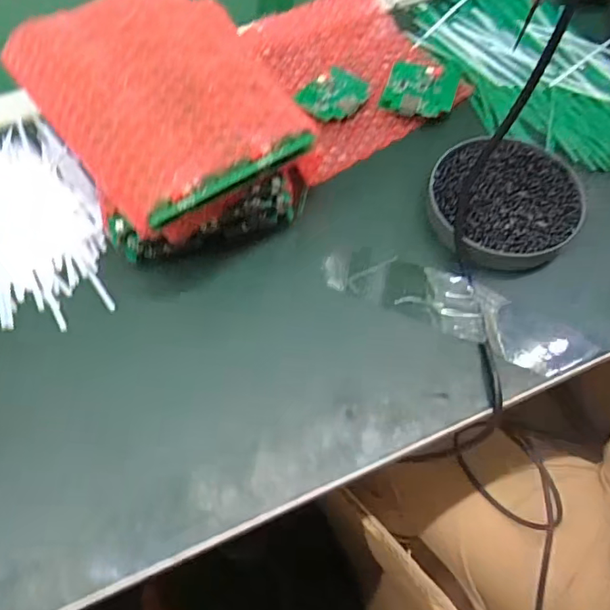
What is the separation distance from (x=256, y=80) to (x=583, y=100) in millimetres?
303

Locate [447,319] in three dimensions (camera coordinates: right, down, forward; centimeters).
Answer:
(10.2, 1.1, 37.0)

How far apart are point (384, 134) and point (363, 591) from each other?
2.187ft

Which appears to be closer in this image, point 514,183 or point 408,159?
point 514,183

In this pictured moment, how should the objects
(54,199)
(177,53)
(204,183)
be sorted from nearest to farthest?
1. (204,183)
2. (177,53)
3. (54,199)

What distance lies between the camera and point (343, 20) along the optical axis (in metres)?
0.524

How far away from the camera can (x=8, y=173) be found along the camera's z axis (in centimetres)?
43.9

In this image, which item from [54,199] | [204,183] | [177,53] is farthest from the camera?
[54,199]

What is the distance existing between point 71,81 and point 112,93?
3.1 cm

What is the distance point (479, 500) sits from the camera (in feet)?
1.624

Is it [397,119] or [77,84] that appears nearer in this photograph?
[77,84]

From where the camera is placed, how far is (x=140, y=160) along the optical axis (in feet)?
1.046

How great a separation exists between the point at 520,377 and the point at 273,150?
1.078 feet

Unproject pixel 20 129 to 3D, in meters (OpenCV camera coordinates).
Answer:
(-0.254, -0.156, 0.464)

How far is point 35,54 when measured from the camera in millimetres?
369

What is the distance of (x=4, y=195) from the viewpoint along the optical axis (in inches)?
16.83

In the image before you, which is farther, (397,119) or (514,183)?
(397,119)

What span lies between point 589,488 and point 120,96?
1.773ft

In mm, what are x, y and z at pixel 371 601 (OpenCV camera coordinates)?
(97, 433, 760)

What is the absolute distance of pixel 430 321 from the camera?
0.372m

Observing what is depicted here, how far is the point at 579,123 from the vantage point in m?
0.459

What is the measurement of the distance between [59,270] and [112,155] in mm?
111

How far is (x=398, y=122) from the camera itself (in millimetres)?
458
